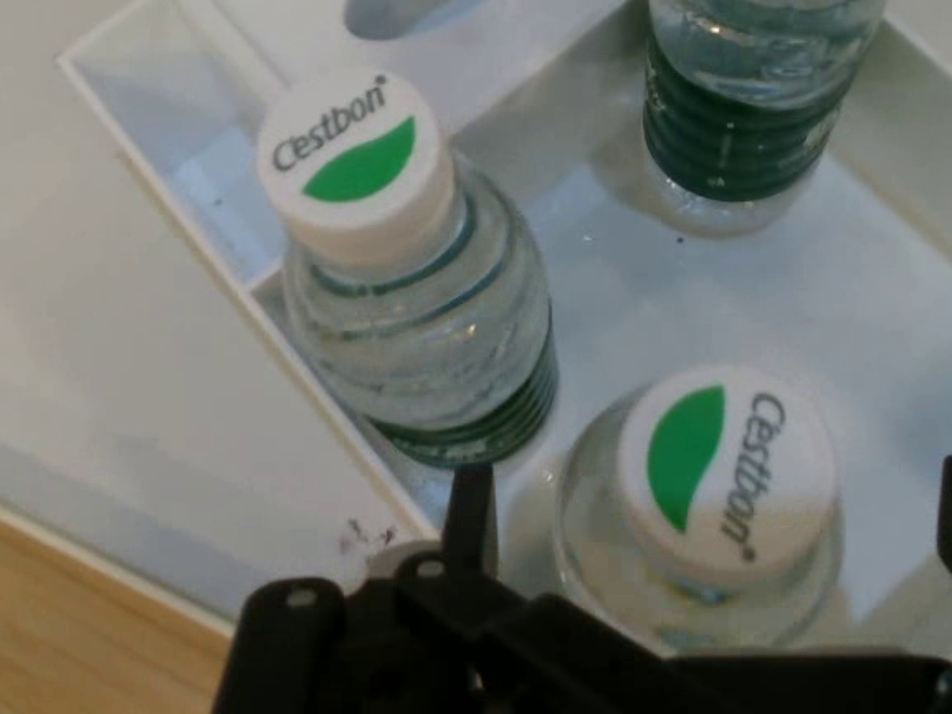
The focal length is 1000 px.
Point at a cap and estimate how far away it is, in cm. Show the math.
Position in the image: (724, 456)
Edges: (727, 367), (727, 589)
Size in pixels = 589 - 367 = 222 px
Actual size ≈ 3.2 cm
Depth = focal length · actual size / size in pixels = 1000 · 3.2 / 222 = 14.4 cm
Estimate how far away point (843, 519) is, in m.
0.326
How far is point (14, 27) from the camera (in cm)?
42.3
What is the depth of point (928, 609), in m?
0.316
